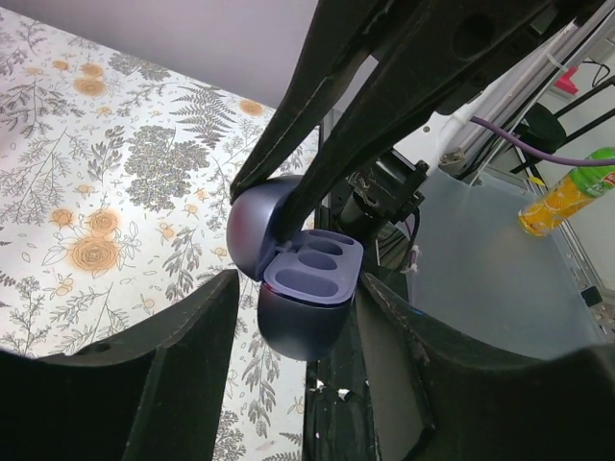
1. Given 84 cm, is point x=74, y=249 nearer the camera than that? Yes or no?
yes
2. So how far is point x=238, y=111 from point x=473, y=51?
56.8 cm
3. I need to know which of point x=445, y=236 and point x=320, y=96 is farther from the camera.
point x=445, y=236
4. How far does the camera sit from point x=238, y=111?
61.4 cm
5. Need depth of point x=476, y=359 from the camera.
6.7 cm
